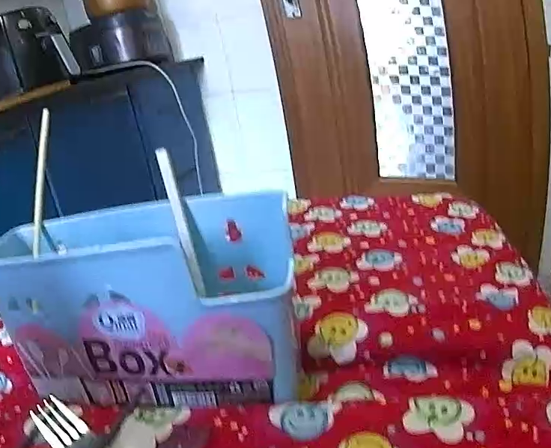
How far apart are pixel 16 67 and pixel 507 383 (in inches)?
50.46

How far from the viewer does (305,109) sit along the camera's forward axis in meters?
1.49

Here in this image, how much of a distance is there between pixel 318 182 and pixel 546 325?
4.286ft

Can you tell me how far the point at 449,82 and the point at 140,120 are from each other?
0.93 metres

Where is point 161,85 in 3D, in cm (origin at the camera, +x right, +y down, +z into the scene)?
(-33.0, -44.6, 137.0)

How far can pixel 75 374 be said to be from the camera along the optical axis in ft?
0.84

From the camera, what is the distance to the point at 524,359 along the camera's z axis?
272 millimetres

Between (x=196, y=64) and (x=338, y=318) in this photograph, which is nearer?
(x=338, y=318)

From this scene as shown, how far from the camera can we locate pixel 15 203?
0.87 metres

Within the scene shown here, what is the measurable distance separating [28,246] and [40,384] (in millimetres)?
99

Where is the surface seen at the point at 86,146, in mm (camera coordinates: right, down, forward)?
(-456, -214, 1080)

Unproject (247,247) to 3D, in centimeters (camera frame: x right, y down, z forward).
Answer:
(-1.7, 1.5, 28.2)

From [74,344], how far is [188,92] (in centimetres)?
139.4

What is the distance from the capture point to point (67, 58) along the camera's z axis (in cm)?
113.9

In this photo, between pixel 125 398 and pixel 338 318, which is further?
pixel 338 318

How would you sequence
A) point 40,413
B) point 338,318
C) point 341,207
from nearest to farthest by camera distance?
1. point 40,413
2. point 338,318
3. point 341,207

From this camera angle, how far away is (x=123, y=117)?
121.1 centimetres

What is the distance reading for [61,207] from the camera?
1001mm

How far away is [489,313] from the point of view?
30.7 centimetres

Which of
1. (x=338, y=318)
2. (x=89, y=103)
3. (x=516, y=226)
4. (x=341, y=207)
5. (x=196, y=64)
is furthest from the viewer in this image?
(x=196, y=64)

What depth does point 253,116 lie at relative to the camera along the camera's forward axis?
1.59m

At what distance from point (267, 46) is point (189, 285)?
140.3 centimetres

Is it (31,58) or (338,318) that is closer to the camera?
(338,318)
